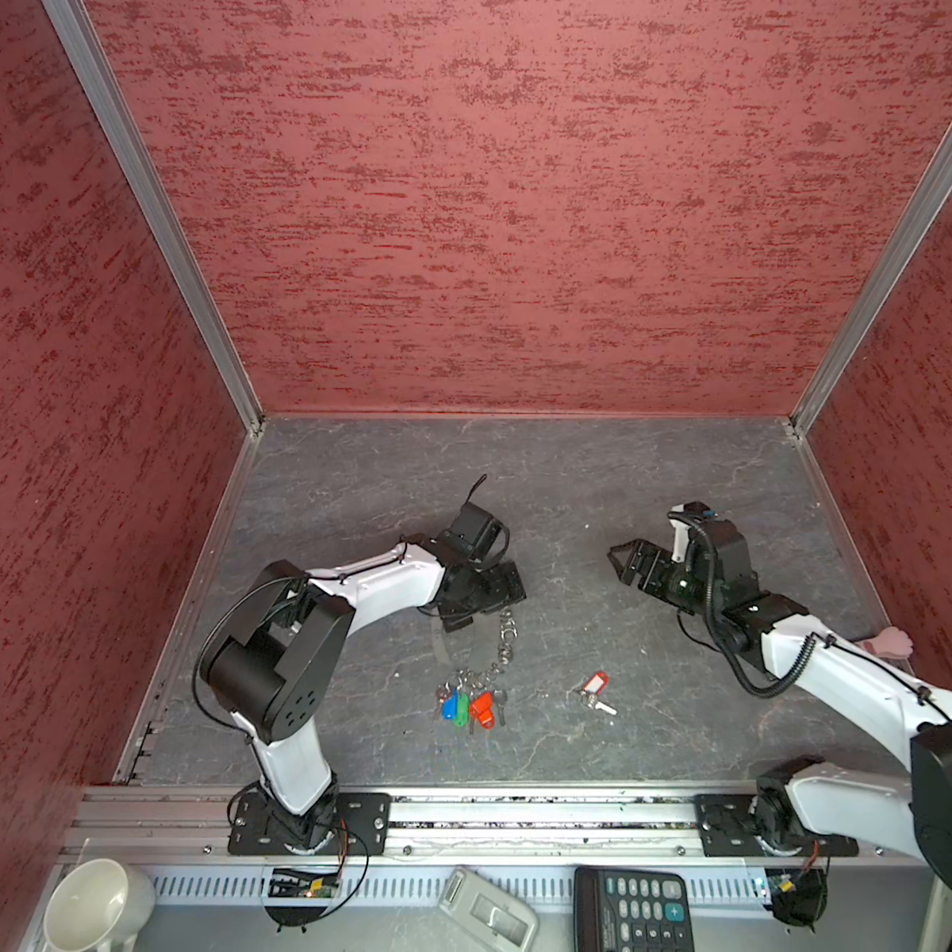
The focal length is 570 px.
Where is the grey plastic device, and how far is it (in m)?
(498, 916), 0.681 m
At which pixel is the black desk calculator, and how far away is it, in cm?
(614, 910), 67.5 cm
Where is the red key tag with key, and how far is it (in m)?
(597, 684), 0.872 m
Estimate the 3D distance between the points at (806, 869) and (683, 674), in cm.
27.1
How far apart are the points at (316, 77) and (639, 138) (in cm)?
45.7
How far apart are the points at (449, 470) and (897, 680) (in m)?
0.815
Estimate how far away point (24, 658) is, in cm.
67.2
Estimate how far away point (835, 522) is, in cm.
113.0
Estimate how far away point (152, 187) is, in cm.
87.7
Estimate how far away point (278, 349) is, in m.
1.151
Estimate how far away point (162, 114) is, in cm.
82.2
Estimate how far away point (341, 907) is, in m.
0.689
